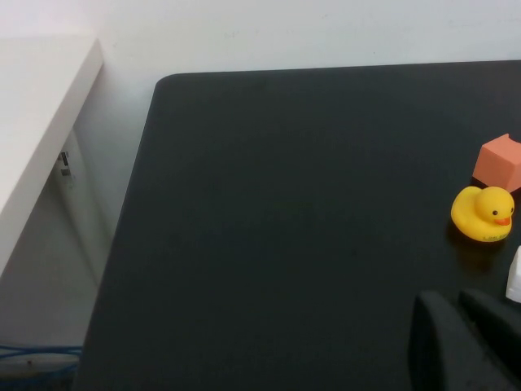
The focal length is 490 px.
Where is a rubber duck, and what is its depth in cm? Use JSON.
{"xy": [483, 214], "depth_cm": 40.7}
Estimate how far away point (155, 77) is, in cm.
67.3
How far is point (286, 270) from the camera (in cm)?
39.9
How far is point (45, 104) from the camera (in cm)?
53.4
